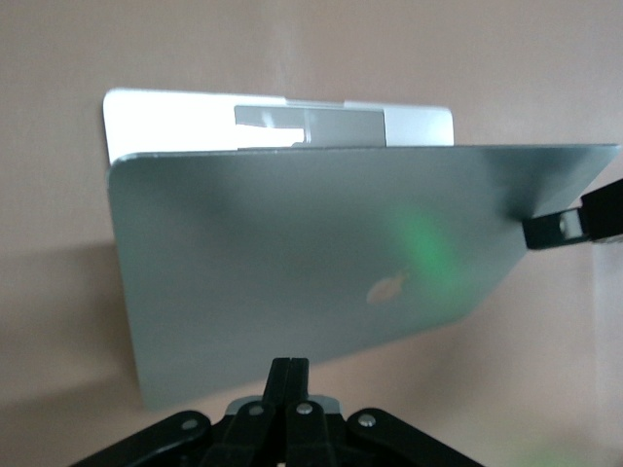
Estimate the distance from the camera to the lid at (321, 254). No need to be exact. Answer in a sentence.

The estimated depth of the lid at (321, 254) from the camera is 201 mm.

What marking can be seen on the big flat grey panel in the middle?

It has an apple-shaped logo with a bite taken out.

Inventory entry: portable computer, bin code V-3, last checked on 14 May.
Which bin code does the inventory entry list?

Bin code V-3

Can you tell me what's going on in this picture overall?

A partly open silver-grey laptop is on a plain tan surface, with its lid facing the camera. A black gripper shows at the bottom edge, and another black robotic part reaches in from the right to the lid's corner. A soft green glow shows on the lid.

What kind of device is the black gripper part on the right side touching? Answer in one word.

Laptop

